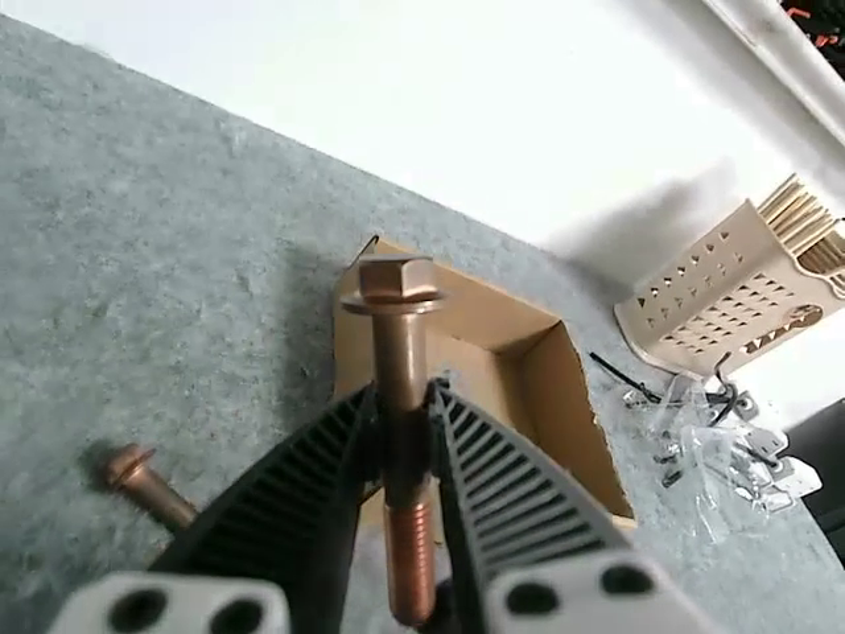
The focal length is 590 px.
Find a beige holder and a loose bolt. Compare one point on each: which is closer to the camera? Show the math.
Beige holder: pixel (738, 293), depth ≈ 49.3 cm
Loose bolt: pixel (149, 484), depth ≈ 21.9 cm
Depths: 21.9 < 49.3
Closer to the camera: loose bolt
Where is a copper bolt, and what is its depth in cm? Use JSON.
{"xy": [400, 436], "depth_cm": 11.2}
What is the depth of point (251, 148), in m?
0.406
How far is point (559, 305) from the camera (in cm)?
53.7
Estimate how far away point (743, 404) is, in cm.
50.9
